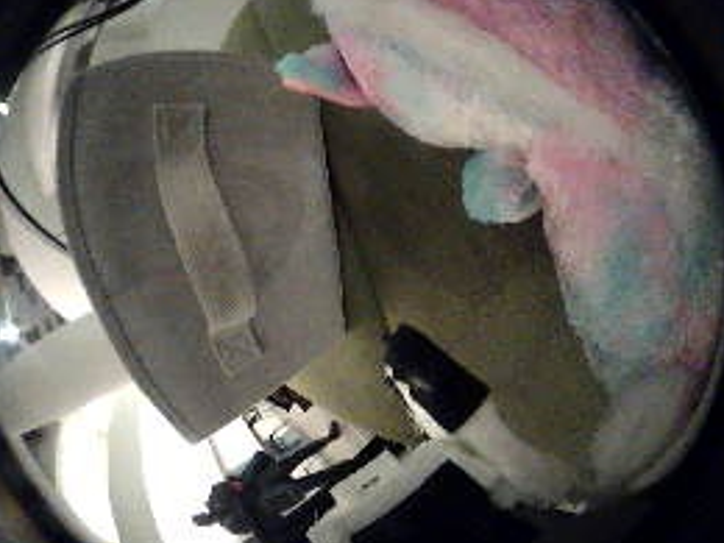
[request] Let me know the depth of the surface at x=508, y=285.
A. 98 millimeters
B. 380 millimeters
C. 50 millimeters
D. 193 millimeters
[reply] A. 98 millimeters
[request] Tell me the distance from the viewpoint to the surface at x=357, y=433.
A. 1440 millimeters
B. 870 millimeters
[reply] A. 1440 millimeters
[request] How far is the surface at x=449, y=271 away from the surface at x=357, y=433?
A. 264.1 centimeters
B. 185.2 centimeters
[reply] B. 185.2 centimeters
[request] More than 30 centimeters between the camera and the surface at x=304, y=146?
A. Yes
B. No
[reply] B. No
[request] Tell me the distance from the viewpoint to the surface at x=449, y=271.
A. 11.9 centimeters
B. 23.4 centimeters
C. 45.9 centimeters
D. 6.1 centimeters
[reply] A. 11.9 centimeters
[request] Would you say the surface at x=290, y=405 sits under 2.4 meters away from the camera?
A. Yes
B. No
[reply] A. Yes
